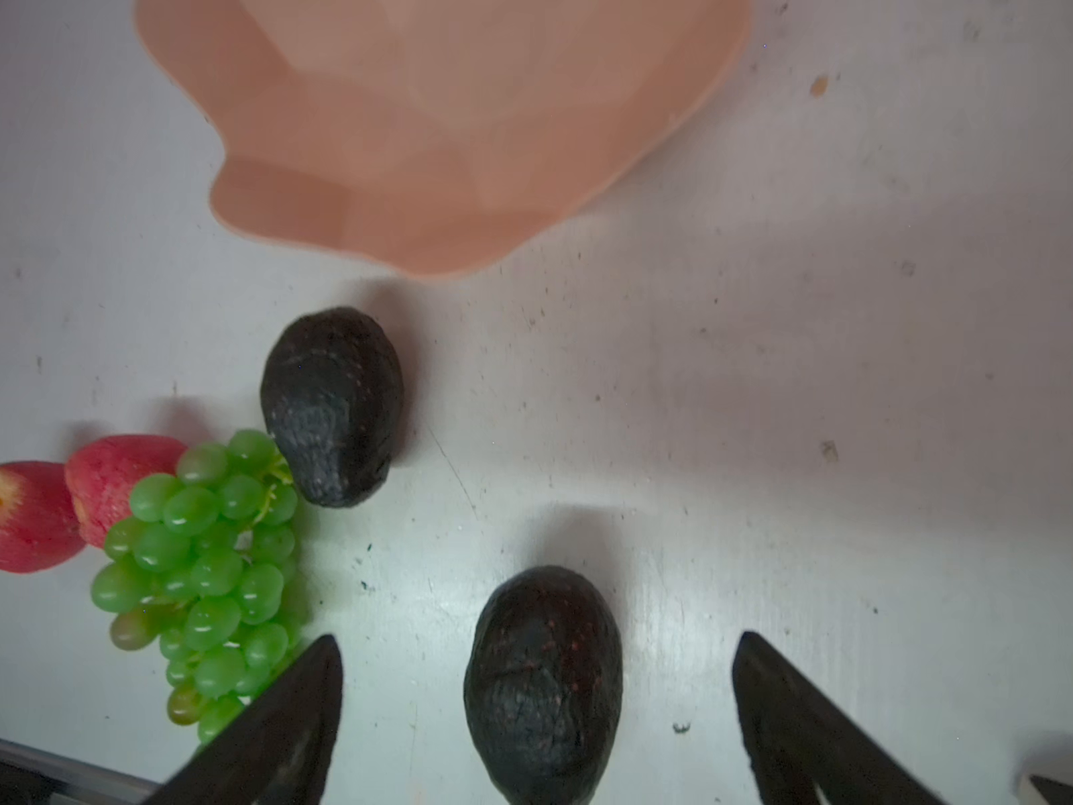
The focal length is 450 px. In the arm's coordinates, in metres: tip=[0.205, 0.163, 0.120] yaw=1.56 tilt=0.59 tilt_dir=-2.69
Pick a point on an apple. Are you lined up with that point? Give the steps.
Apple: at (13, 524)
Where the gripper would land: (599, 536)
Error right in the picture ≈ -0.300 m
Error up in the picture ≈ -0.001 m
Picture right, in the arm's axes = (cos(yaw), sin(yaw)) = (cos(1.56), sin(1.56)) = (0.011, 1.000)
Picture up, in the arm's axes = (-sin(yaw), cos(yaw)) = (-1.000, 0.011)
Move = error right × picture right + error up × picture up = -0.300 × (0.011, 1.000) + (-0.001) × (-1.000, 0.011) = (-0.002, -0.300) m
Goal = tip + move = (0.205, 0.163) + (-0.002, -0.300) = (0.203, -0.137) m
Length of the move = √((-0.002)² + (-0.300)²) = 0.300 m
Lined up (within 0.02 m)? 0.300 ≥ 0.02, so no
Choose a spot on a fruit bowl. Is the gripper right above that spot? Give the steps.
Fruit bowl: at (424, 127)
Where the gripper would land: (599, 536)
Error right in the picture ≈ -0.080 m
Error up in the picture ≈ 0.181 m
Picture right, in the arm's axes = (cos(yaw), sin(yaw)) = (cos(1.56), sin(1.56)) = (0.011, 1.000)
Picture up, in the arm's axes = (-sin(yaw), cos(yaw)) = (-1.000, 0.011)
Move = error right × picture right + error up × picture up = -0.080 × (0.011, 1.000) + 0.181 × (-1.000, 0.011) = (-0.182, -0.078) m
Goal = tip + move = (0.205, 0.163) + (-0.182, -0.078) = (0.023, 0.085) m
Length of the move = √((-0.182)² + (-0.078)²) = 0.198 m
Lined up (within 0.02 m)? 0.198 ≥ 0.02, so no
